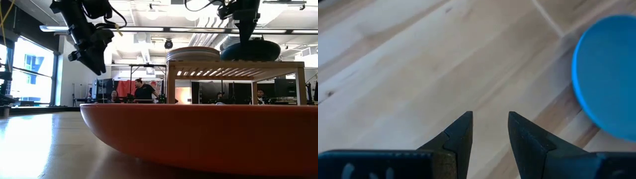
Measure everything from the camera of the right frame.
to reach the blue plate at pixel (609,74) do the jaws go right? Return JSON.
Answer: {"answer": true}
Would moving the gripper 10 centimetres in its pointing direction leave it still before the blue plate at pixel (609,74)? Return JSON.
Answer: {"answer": true}
